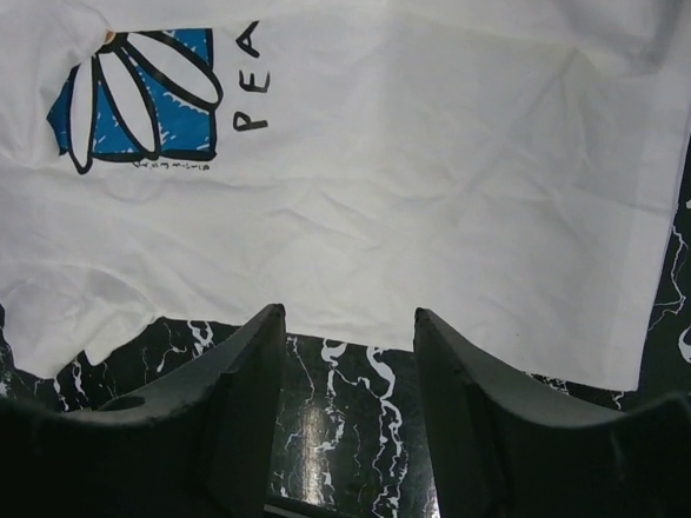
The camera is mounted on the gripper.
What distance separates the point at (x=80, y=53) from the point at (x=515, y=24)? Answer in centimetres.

The distance is about 32.7 centimetres.

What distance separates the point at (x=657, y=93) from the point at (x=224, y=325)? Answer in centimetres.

The distance is about 36.2 centimetres.

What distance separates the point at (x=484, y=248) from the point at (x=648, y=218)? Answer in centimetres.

The distance is about 10.2 centimetres.

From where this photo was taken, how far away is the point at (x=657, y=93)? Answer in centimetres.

I'd say 26.3 centimetres.

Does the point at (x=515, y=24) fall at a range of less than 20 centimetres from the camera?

no

